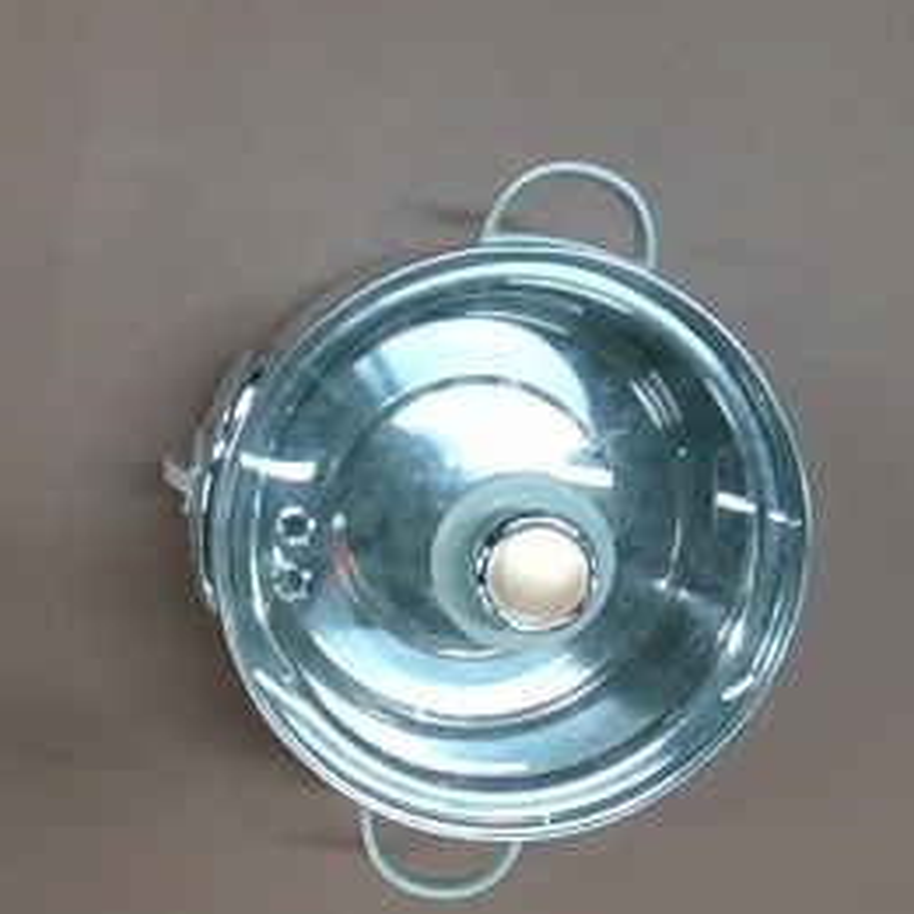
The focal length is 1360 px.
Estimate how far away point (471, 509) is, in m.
0.511
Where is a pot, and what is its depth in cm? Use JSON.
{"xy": [502, 492], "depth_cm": 51.0}
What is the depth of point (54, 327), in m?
0.653
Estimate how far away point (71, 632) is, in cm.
67.3
